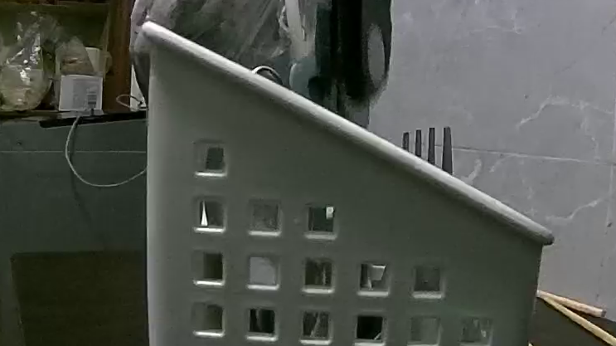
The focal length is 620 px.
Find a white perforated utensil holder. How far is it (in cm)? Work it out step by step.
Location: (339, 299)
Endpoints: (147, 268), (538, 262)
Apparent size = √((538 - 147)² + (268 - 262)²) = 391 px
True size ≈ 7.3 cm
Depth = focal length · true size / apparent size = 620 · 7.3 / 391 = 11.6 cm
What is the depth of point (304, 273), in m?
0.112
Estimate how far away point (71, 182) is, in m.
1.186
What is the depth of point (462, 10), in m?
0.703
